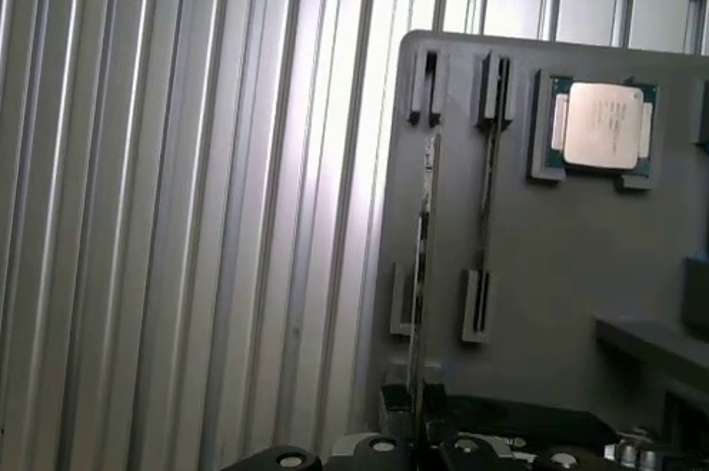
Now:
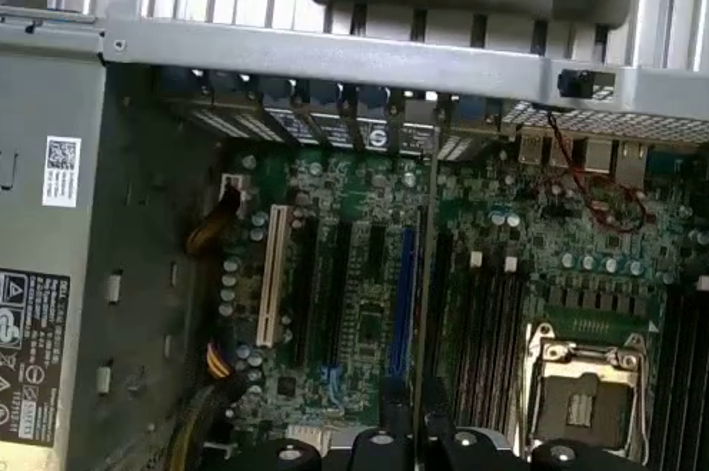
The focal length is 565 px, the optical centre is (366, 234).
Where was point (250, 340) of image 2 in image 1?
out of view
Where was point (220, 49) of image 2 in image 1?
out of view
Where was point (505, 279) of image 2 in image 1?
out of view
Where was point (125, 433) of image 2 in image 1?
out of view
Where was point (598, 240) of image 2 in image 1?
out of view
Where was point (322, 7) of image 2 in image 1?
hidden
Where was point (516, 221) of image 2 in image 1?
out of view
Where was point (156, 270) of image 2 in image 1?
out of view
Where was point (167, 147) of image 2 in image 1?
out of view
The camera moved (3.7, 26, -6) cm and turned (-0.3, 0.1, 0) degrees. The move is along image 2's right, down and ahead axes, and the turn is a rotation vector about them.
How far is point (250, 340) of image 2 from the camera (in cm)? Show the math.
Match in image 1: out of view, so can't triangulate
Depth ≈ 34.9 cm
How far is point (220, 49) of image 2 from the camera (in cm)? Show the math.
Match in image 1: out of view, so can't triangulate
Depth ≈ 19.9 cm
